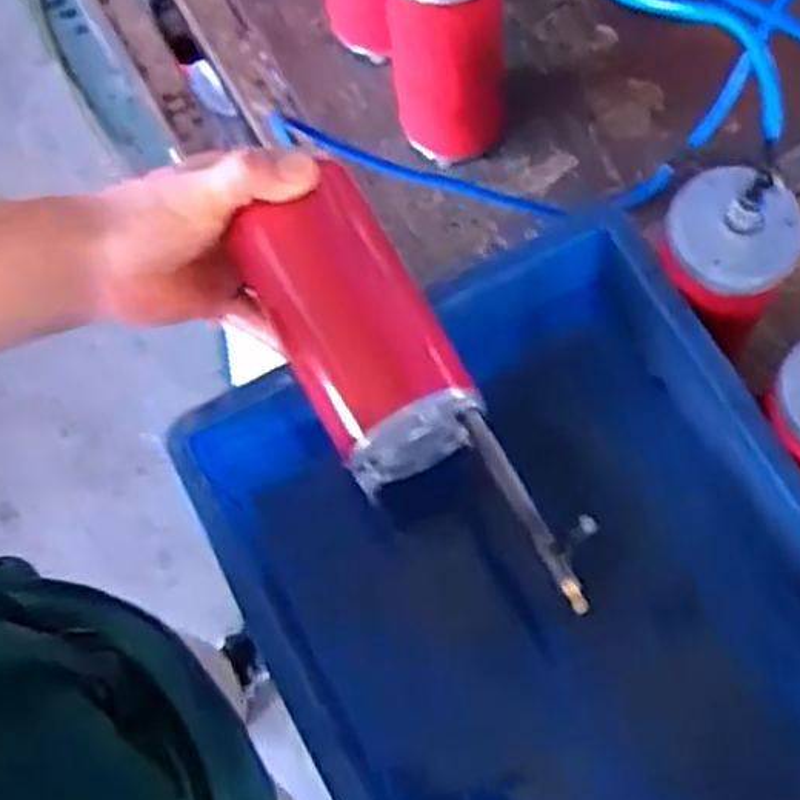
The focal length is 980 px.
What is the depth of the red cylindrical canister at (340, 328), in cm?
50.4
